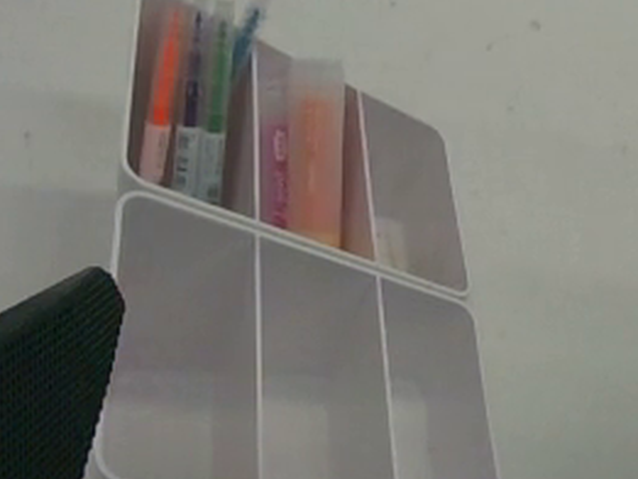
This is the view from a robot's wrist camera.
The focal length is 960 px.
[request] Quick one: depth of the spot at pixel <28, 35>? Reply in plain English.
[reply] Around 51.5 centimetres.
[request] The spot at pixel <231, 67> vs the spot at pixel <99, 89>: is the first one nearer the camera?
[reply] Yes.
[request] So how far away from us is the spot at pixel <580, 245> in this picture? Reply in plain English.
[reply] 51.6 centimetres or so.
[request] Estimate depth: the spot at pixel <536, 428>. Reply in plain English.
[reply] Roughly 45.1 centimetres from the viewpoint.
[request] How much depth separates the spot at pixel <631, 472> from the spot at pixel <561, 167>? Reply in plain English.
[reply] The spot at pixel <561, 167> sits 9.8 centimetres further back.
[request] what's the real distance the spot at pixel <580, 245> to the spot at pixel <631, 472>
Reply in plain English.
[reply] They're about 12.8 centimetres apart.
